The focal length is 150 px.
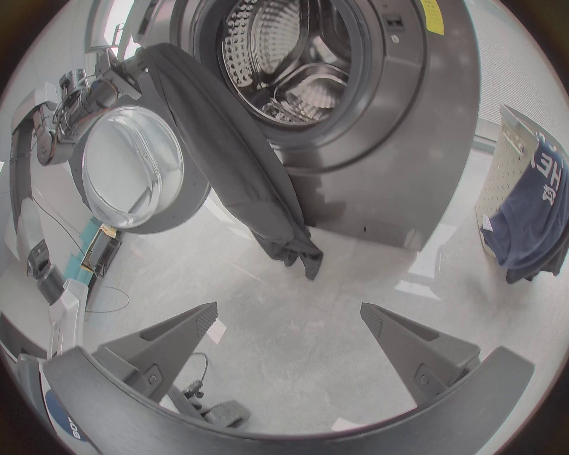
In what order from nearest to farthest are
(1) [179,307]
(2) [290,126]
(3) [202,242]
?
(2) [290,126], (1) [179,307], (3) [202,242]

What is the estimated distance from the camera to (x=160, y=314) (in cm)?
57.1

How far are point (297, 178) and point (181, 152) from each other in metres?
0.29

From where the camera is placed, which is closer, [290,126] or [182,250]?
[290,126]

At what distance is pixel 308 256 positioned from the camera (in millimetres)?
438

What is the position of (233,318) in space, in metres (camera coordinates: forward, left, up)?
(0.445, 0.168, -0.303)

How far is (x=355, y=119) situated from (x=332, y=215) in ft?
0.84

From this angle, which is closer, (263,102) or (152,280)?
(263,102)

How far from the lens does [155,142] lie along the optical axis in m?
0.25

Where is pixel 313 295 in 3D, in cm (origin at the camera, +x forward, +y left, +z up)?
(40.4, -8.1, -19.1)

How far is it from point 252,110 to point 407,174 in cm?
35.4

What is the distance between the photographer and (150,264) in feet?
2.81

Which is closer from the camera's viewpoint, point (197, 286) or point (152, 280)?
point (197, 286)

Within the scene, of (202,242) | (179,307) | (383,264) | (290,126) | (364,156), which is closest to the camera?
(364,156)

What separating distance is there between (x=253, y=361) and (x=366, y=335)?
31.2 cm

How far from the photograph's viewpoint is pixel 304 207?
442mm

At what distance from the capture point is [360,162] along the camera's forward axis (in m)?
0.23

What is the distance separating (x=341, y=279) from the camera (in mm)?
401

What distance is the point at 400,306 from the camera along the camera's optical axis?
0.30 m

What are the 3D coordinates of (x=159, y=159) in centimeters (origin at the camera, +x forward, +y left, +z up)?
(27.9, 29.1, 15.7)

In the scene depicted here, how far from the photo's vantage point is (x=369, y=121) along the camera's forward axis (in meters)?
0.17

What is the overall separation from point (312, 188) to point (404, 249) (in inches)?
12.09

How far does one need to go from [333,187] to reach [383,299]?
12.01 inches
